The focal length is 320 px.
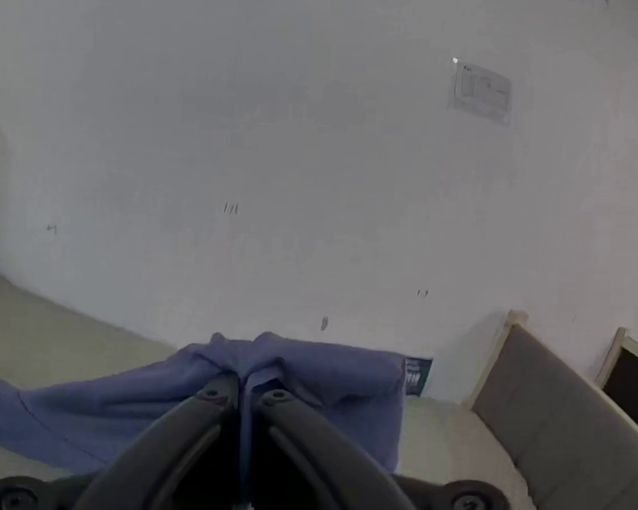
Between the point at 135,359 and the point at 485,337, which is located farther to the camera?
the point at 485,337

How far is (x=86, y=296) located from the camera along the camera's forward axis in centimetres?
90.4

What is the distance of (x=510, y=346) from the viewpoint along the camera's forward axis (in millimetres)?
902

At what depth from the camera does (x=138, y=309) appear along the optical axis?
92.3cm

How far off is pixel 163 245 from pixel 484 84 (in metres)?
1.116

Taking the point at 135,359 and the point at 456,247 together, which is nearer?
the point at 135,359

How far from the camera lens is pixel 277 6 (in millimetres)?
741

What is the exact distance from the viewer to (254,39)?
76.2cm

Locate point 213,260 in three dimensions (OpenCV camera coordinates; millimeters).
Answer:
(-307, 18, 903)

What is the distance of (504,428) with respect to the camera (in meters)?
0.764

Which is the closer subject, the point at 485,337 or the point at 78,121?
the point at 78,121

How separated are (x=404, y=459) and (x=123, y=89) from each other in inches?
51.05

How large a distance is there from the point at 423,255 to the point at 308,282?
0.354 metres

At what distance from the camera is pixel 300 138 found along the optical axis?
0.842 metres

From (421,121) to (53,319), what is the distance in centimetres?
131.3

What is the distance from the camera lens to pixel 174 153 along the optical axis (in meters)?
0.822

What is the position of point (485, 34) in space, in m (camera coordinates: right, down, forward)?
(0.583, -0.680, 0.797)

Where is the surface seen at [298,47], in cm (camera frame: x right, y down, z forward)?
(-3.3, -57.9, 77.8)

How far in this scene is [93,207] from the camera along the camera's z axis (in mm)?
838

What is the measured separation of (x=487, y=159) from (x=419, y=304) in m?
0.492

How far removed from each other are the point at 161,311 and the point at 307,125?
0.724 metres
